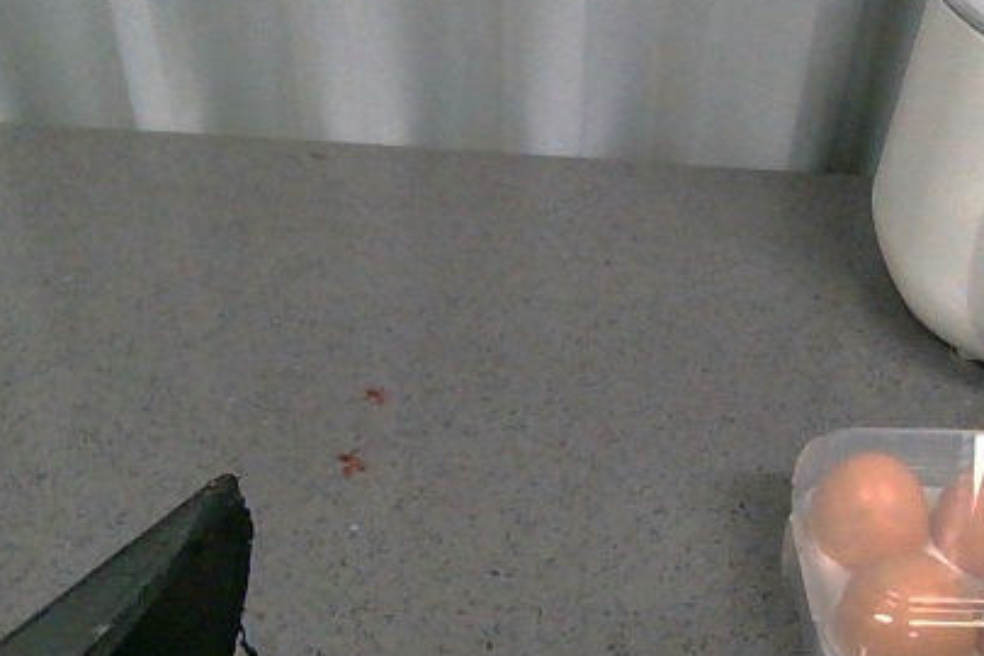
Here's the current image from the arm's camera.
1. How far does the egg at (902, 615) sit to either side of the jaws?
Right 10 cm.
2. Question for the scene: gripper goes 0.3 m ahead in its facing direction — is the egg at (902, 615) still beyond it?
No.
